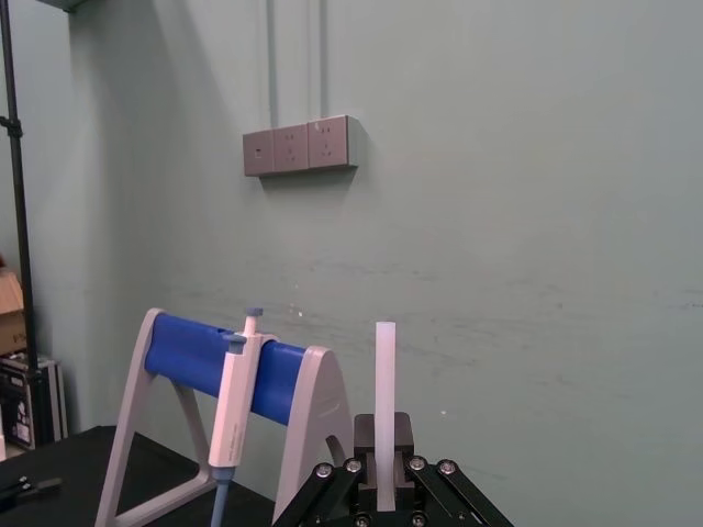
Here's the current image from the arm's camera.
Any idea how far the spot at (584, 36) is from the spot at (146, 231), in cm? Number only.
107.7

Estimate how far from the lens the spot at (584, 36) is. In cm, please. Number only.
57.7

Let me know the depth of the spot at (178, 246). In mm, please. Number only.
1095

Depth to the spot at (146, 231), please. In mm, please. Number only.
1168

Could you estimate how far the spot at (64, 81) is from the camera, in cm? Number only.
133.6

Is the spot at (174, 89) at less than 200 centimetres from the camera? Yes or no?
Yes

